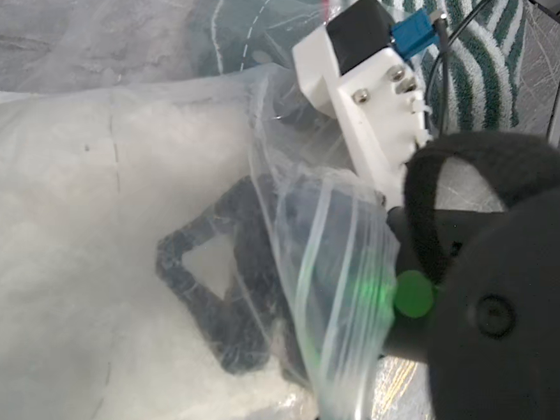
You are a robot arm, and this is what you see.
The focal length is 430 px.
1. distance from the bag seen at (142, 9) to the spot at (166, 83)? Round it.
7 centimetres
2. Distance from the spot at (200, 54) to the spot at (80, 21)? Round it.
7 centimetres
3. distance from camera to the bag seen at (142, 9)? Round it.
31 centimetres
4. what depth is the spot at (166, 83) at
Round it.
28 centimetres
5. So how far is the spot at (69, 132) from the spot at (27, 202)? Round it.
4 centimetres
